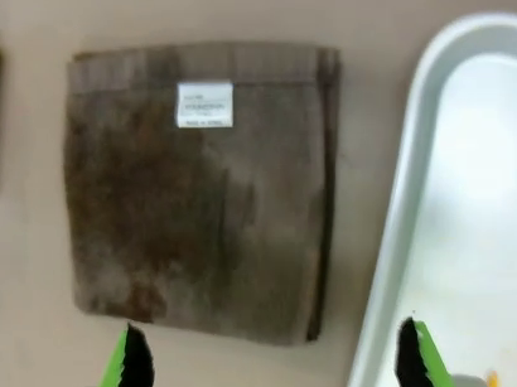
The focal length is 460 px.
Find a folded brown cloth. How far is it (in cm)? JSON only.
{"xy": [198, 189], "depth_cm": 25.0}
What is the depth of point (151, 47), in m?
0.247
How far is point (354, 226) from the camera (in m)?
0.241
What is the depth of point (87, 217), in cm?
27.2
